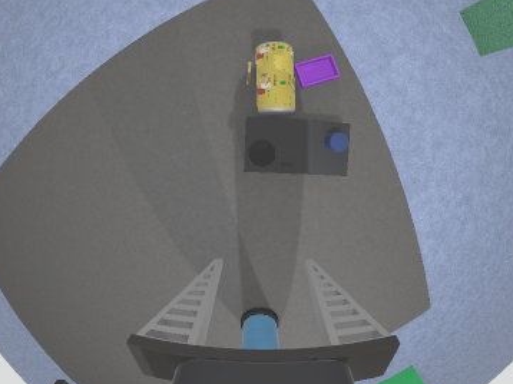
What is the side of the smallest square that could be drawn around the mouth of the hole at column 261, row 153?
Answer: 45 millimeters
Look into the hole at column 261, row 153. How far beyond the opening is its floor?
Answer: 19 millimeters
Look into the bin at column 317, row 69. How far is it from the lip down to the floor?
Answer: 16 millimeters
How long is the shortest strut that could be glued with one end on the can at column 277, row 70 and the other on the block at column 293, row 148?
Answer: 10 millimeters
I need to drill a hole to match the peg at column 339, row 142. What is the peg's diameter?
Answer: 31 millimeters
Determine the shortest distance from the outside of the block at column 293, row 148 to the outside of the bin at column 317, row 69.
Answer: 64 millimeters
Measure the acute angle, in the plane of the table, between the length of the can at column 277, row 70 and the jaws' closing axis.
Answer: 88°
